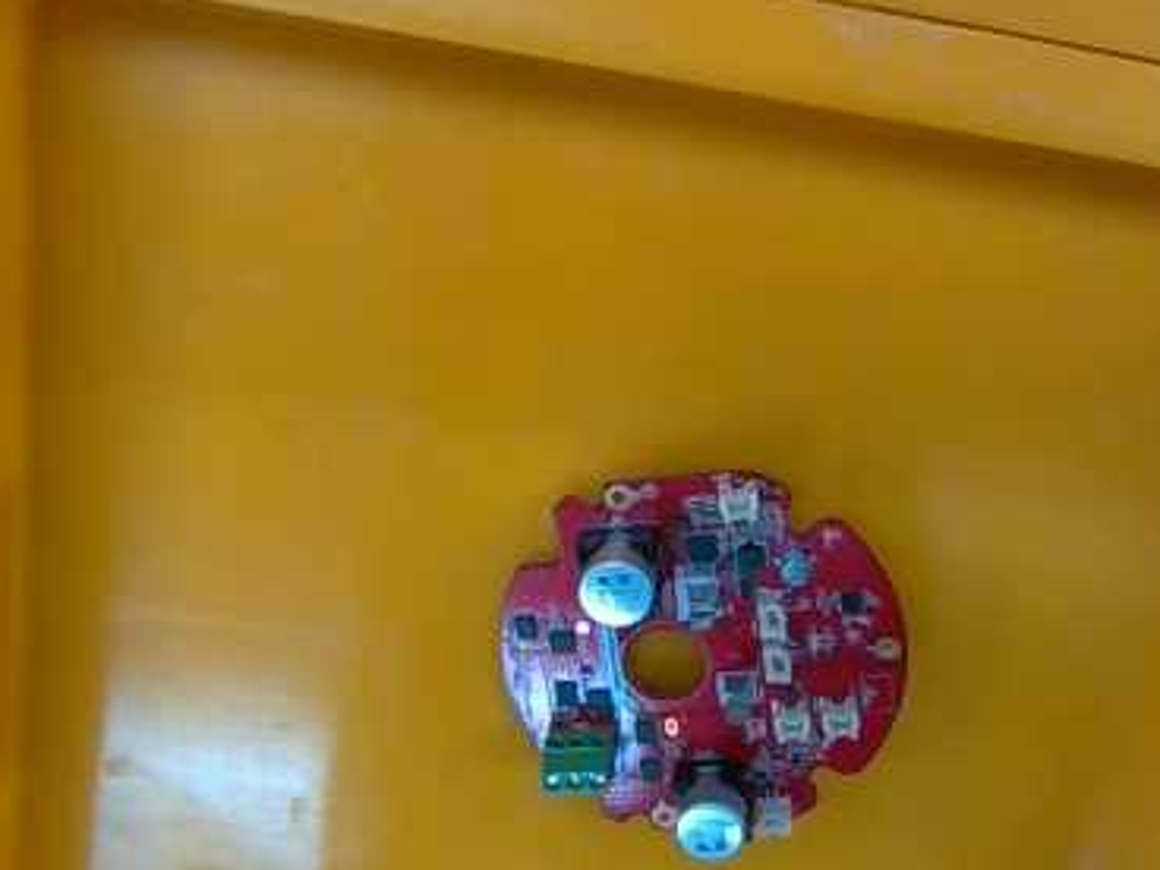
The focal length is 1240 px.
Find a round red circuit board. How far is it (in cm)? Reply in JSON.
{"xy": [704, 644], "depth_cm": 27.9}
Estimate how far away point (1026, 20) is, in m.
0.19
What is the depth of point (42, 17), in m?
0.24
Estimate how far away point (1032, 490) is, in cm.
28.2
